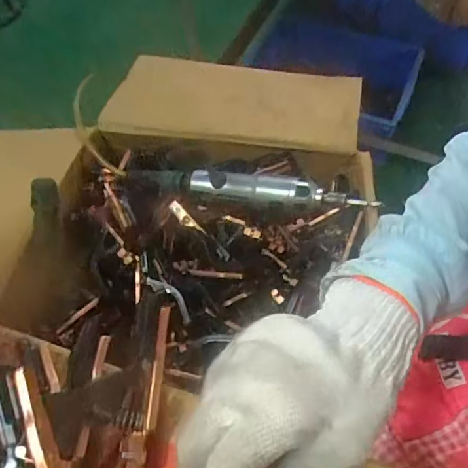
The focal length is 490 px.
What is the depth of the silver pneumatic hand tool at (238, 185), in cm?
56.5
